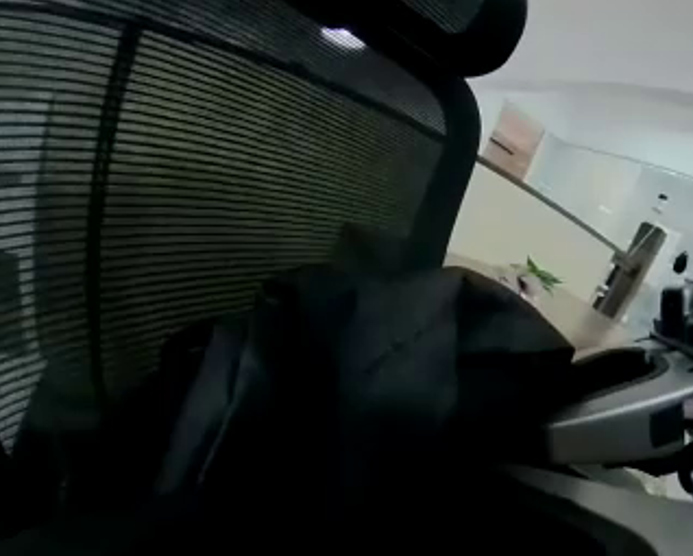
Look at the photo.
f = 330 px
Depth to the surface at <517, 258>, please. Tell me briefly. Close to 39.3 inches.
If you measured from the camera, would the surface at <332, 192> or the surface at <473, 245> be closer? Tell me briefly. The surface at <332, 192>, it seems.
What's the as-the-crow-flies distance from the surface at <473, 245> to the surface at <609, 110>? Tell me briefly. Around 123.1 inches.
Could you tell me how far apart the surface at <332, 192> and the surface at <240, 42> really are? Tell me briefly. Around 5.4 inches.
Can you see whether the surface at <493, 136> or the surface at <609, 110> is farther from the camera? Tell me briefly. The surface at <493, 136> sits farther back.
